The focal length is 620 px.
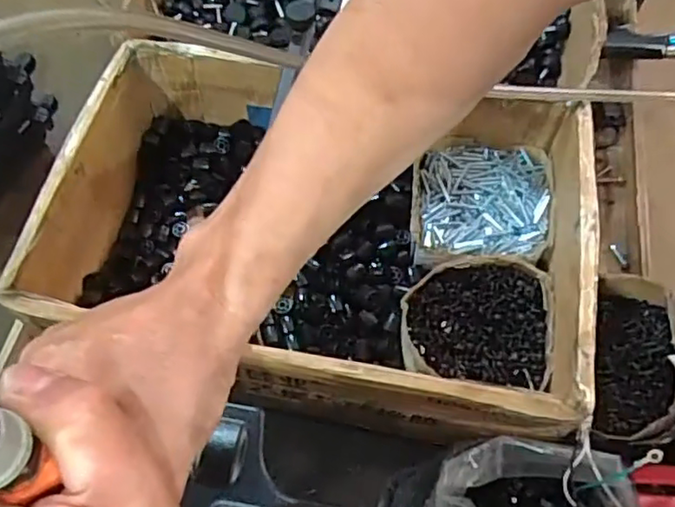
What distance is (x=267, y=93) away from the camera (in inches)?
28.98

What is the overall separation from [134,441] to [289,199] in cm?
12.3

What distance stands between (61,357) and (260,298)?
0.298 feet

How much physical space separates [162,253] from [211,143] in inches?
6.17

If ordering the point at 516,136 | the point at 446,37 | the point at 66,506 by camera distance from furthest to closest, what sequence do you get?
the point at 516,136
the point at 446,37
the point at 66,506

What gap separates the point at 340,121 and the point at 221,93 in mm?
498

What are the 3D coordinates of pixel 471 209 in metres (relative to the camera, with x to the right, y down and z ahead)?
(0.151, -0.050, 0.713)

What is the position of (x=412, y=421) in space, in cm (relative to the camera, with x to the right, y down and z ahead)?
(6.8, 15.2, 57.4)

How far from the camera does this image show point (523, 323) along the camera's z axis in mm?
647

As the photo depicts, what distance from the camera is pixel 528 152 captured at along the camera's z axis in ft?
2.411

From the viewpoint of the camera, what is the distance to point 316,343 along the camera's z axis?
0.685 m

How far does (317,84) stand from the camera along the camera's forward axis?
0.291 metres

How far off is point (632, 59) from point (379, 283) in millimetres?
533

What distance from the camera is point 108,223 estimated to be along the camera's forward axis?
0.715 meters

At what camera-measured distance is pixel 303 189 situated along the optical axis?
288mm

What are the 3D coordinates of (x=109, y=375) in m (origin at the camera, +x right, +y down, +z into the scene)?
(-0.097, 0.052, 0.263)

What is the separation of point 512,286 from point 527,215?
0.294ft

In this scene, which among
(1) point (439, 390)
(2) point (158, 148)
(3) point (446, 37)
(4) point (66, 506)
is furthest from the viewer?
(2) point (158, 148)

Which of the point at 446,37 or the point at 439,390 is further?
the point at 439,390

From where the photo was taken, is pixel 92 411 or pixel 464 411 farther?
pixel 464 411

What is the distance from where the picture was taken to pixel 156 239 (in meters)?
0.749

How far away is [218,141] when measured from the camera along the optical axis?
0.787m

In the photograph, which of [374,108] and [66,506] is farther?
[374,108]
